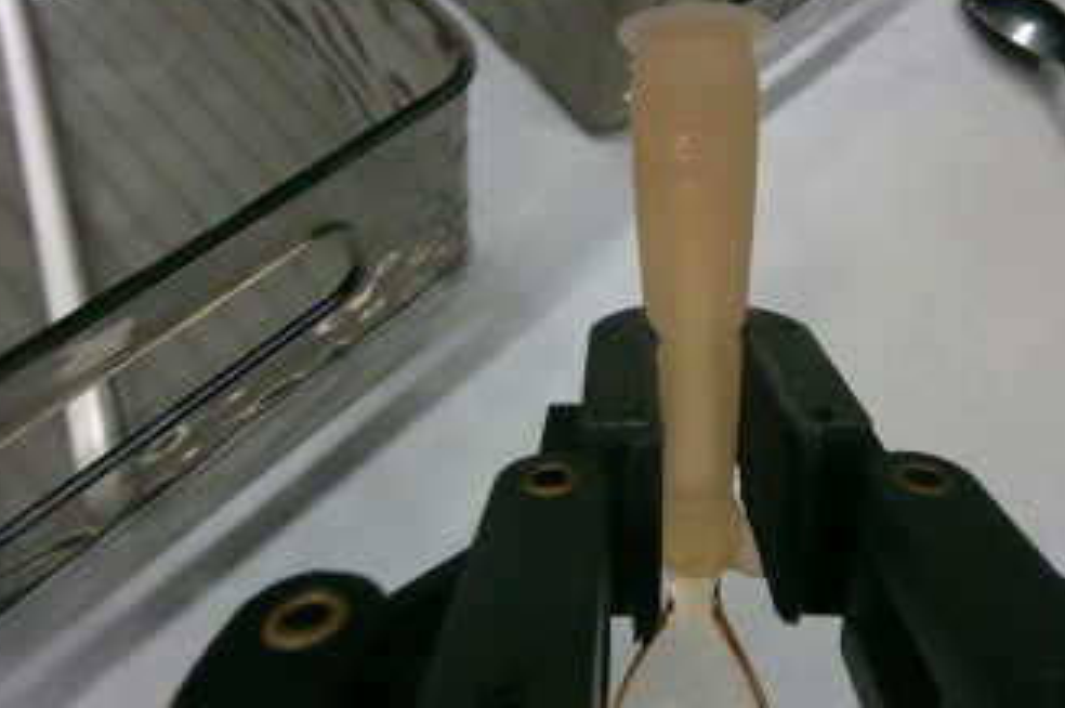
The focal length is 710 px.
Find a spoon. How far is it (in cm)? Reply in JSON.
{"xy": [1008, 8], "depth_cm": 26.0}
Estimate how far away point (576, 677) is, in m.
0.047
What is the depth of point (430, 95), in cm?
11.8
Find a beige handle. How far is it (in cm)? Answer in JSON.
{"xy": [689, 40], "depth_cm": 8.0}
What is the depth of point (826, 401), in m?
0.074
